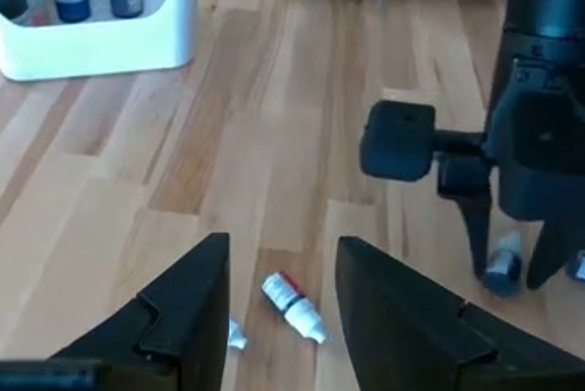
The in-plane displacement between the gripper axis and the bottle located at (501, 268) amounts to 15 centimeters to the right and 11 centimeters down.
